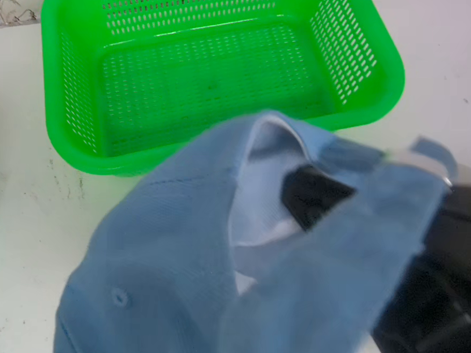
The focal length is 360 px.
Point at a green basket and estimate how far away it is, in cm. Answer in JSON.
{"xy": [187, 38], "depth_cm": 51.8}
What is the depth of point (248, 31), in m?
0.521
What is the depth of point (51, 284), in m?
0.403
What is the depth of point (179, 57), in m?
0.508
